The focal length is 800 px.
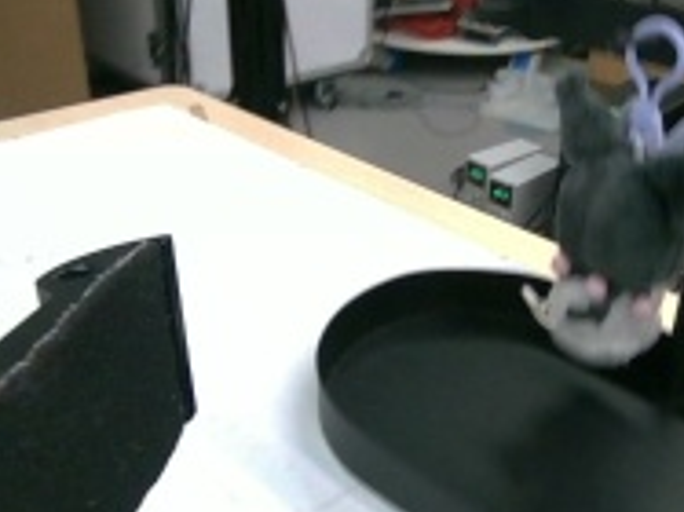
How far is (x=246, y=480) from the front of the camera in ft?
1.14

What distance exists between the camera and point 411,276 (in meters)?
0.43

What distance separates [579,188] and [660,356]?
11.3 centimetres

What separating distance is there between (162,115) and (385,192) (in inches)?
8.88

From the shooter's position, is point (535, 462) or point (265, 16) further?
point (265, 16)

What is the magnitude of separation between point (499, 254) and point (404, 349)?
0.399 ft

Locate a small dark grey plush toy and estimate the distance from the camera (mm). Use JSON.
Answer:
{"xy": [630, 243], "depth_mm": 309}

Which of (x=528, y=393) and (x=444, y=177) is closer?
(x=528, y=393)

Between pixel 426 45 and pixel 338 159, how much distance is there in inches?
91.51

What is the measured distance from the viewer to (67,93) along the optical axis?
2137 millimetres

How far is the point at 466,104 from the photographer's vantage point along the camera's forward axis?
9.253 ft

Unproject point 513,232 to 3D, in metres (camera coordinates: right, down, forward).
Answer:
(0.127, -0.017, 0.572)

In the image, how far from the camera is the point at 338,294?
471 mm

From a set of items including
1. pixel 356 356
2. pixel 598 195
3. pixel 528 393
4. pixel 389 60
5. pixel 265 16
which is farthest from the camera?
pixel 389 60

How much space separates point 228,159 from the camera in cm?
64.6

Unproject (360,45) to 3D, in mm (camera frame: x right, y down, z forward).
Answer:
(71, -731, 2773)

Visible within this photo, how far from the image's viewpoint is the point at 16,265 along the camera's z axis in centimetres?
51.0

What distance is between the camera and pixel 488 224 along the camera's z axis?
57.9 centimetres
